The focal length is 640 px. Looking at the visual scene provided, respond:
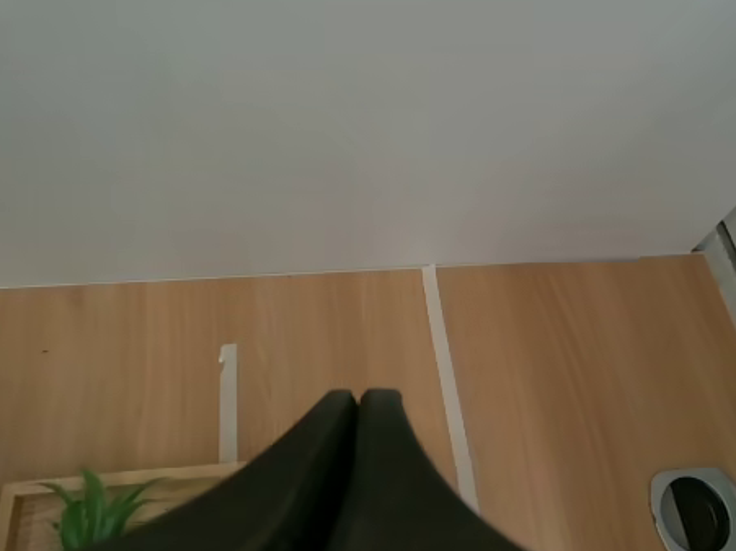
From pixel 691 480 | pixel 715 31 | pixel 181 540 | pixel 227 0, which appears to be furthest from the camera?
pixel 691 480

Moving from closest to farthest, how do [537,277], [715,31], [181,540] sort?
[181,540] < [715,31] < [537,277]

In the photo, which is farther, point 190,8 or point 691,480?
point 691,480

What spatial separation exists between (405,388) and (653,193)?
0.247m

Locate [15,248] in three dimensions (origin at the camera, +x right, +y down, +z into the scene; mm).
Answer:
(-242, -19, 461)

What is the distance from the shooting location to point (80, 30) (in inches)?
11.75

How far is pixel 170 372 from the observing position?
1.586 ft

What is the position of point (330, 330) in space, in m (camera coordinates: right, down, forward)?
(-0.028, 0.043, 0.508)

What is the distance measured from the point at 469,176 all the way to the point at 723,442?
300 mm

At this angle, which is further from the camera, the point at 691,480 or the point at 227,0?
the point at 691,480

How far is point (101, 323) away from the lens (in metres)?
0.498

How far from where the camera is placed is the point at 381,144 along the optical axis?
0.393m

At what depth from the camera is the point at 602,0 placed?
0.303 m

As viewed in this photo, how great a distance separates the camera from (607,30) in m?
0.322

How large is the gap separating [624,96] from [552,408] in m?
0.246

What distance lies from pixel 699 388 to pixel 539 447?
15.3 cm

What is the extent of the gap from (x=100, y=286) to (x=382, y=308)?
220mm

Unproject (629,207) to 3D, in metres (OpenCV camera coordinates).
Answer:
(0.211, -0.055, 0.491)

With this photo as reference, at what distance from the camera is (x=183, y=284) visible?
1.700 feet

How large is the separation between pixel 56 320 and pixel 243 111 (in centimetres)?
24.8

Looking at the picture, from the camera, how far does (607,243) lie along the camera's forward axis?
542 millimetres

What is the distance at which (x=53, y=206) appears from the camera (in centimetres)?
42.0

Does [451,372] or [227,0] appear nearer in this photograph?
[227,0]
